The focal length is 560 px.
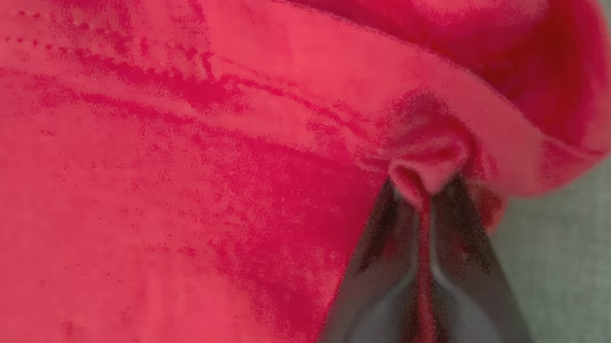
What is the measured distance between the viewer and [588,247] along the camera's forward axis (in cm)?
9.0

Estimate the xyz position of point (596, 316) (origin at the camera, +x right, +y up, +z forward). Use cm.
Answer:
(5.1, -2.6, 9.0)

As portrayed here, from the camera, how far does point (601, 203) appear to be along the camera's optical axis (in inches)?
3.50

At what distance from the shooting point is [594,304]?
9.0cm

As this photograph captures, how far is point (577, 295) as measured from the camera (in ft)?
0.298

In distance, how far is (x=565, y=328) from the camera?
9.2cm

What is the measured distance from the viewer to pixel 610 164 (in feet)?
0.288

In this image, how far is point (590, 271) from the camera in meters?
0.090

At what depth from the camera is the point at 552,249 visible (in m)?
0.092

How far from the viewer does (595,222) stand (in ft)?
0.293
